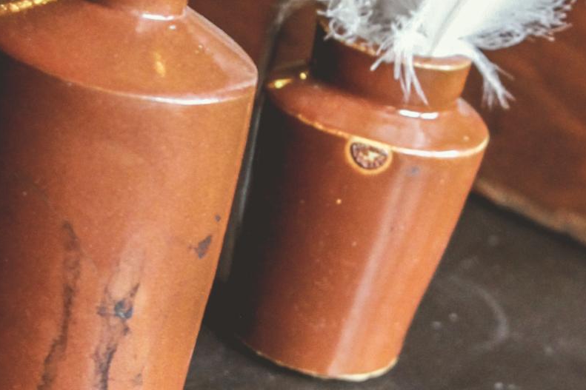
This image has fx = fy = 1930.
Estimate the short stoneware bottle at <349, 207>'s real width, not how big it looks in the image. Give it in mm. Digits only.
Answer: 50
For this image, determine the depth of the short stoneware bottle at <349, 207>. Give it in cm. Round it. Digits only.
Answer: 47
